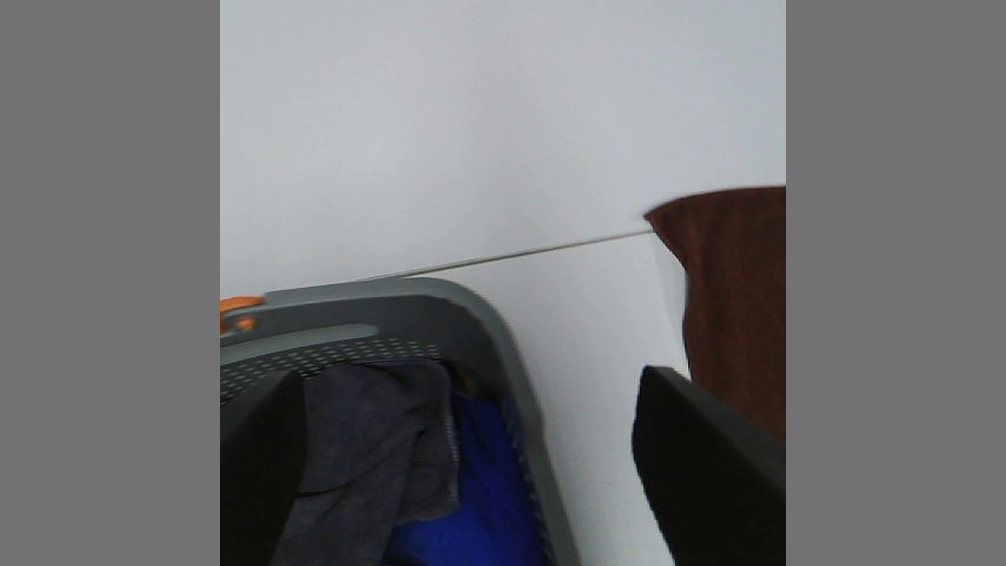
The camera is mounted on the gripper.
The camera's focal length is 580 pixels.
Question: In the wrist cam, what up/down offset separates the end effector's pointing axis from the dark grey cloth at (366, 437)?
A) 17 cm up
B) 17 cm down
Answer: B) 17 cm down

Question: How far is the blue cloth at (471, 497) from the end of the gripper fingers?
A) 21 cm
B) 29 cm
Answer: B) 29 cm

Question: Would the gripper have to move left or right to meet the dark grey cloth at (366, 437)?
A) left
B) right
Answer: A) left

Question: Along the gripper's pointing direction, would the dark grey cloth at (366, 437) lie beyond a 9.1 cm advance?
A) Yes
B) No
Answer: A) Yes

